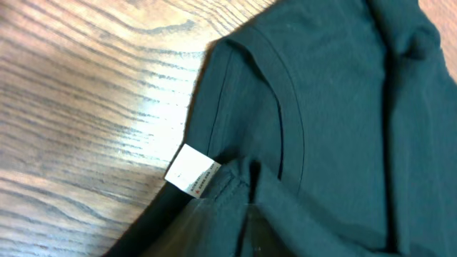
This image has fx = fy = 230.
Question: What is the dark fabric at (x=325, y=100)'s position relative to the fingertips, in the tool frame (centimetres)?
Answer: right by 8.2 centimeters, then up by 0.8 centimeters, then forward by 11.5 centimeters

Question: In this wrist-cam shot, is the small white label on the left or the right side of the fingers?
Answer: left

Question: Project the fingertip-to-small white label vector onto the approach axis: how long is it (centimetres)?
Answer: 5.3 centimeters

